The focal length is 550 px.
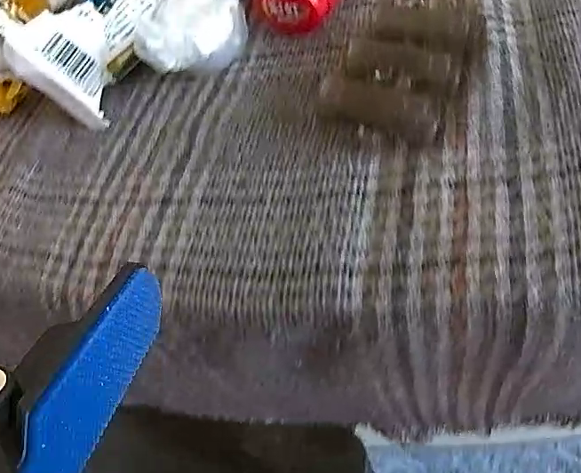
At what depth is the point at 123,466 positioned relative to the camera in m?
0.370

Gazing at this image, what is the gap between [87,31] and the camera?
217 mm

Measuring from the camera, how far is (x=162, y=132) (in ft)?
0.735

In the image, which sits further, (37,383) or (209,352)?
(209,352)

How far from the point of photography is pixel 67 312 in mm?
197

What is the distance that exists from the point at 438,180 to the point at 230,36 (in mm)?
106

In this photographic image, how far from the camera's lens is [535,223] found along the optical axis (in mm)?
148

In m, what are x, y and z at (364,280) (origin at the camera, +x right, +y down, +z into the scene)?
(0.021, 0.013, 0.159)

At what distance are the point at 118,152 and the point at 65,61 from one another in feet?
0.154

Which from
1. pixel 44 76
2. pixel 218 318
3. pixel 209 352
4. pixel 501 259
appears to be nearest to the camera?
pixel 501 259

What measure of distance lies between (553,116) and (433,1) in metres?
0.085

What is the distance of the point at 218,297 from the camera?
0.173 meters

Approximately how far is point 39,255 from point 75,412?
14.3 cm

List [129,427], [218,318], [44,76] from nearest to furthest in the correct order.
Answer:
[218,318], [44,76], [129,427]

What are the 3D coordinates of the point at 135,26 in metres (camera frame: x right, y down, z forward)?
(-0.067, -0.084, 0.210)

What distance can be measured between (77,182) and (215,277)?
90mm

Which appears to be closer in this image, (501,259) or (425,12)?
(501,259)

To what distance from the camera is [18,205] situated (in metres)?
0.230

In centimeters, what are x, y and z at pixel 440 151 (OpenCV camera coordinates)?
(4.9, -2.7, 17.3)

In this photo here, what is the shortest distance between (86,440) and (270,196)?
0.117 meters

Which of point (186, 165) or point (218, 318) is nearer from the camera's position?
point (218, 318)

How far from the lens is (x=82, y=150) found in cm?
23.7

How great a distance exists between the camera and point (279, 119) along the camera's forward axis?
207 millimetres
